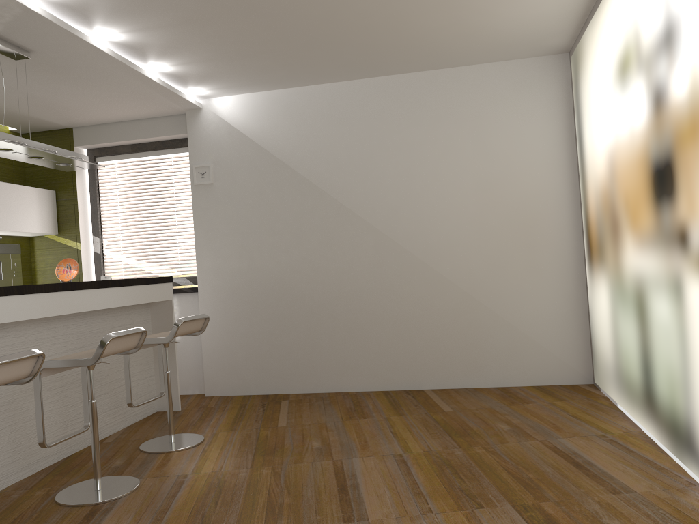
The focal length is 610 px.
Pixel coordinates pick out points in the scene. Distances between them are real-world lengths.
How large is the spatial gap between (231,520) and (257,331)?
2.85m

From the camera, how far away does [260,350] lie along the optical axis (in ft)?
18.1

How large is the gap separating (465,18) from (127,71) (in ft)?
8.12

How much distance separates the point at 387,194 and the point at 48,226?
3297 millimetres

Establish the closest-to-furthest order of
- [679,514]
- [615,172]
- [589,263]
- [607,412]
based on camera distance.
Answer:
[679,514] → [615,172] → [607,412] → [589,263]

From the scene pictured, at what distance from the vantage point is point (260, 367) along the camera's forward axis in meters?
5.52

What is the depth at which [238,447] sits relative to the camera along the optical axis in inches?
153

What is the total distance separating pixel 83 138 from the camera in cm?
595

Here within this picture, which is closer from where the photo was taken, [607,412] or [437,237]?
[607,412]

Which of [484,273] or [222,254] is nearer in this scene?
[484,273]

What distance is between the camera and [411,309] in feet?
17.3

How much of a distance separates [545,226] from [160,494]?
11.8 ft

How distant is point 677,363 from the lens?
9.51ft

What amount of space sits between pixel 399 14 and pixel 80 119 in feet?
10.9

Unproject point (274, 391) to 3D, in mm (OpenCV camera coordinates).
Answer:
(-684, 1180, 5493)

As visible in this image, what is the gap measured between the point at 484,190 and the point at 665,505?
306 cm

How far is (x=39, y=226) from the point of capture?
225 inches

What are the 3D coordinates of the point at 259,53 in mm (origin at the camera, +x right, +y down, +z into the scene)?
(-679, -1565, 4542)

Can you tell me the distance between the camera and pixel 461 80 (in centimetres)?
518

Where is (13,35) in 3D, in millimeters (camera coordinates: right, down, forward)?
(-2061, -1387, 3710)

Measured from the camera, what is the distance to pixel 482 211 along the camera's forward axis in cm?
515

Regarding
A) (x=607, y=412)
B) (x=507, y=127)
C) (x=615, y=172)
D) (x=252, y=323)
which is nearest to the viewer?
(x=615, y=172)
